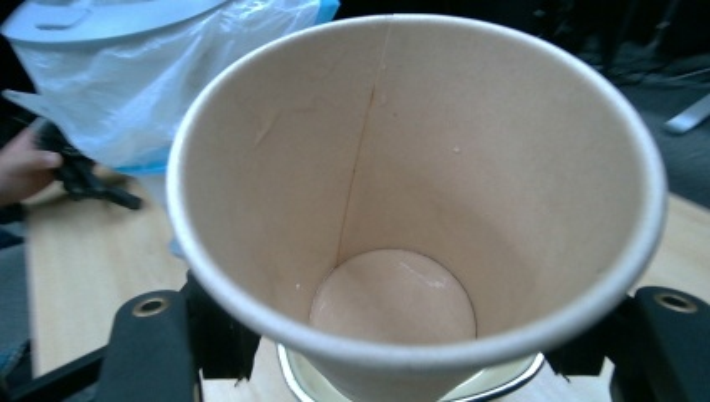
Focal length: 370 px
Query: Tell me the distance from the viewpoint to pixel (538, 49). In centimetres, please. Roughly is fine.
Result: 8 centimetres
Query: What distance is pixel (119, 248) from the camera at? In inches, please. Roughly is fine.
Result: 17 inches
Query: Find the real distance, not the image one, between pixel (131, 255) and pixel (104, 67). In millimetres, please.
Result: 262 millimetres
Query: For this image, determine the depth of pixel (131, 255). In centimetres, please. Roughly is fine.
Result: 42 centimetres
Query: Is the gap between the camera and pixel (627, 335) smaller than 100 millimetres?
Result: yes
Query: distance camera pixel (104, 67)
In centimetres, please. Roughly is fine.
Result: 23 centimetres
